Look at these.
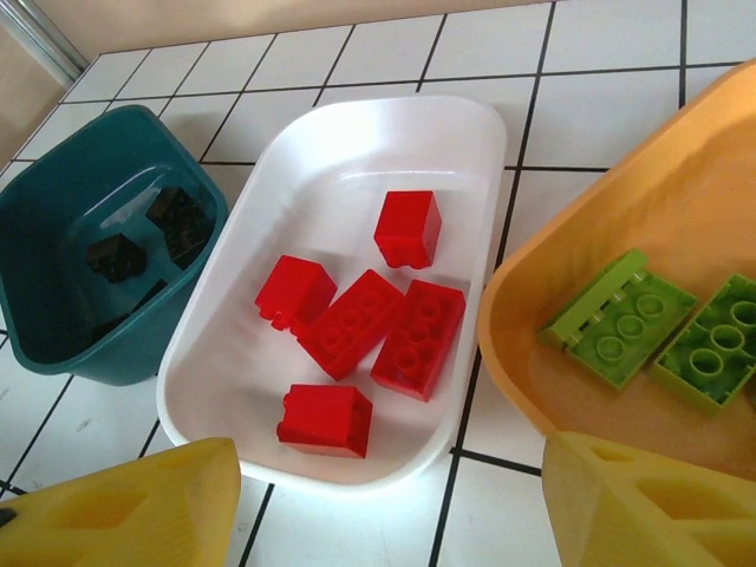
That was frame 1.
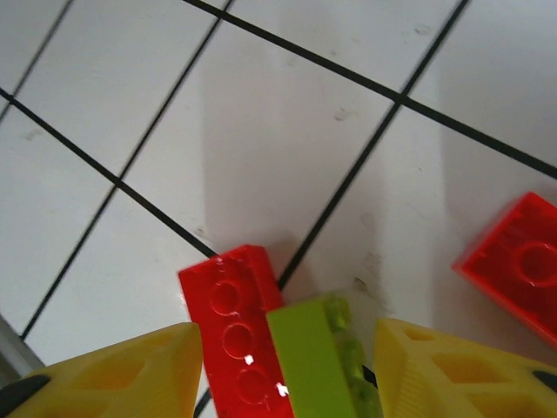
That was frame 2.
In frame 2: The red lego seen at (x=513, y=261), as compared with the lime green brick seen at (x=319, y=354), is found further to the right in the image.
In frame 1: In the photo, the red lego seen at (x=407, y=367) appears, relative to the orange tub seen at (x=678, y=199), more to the left.
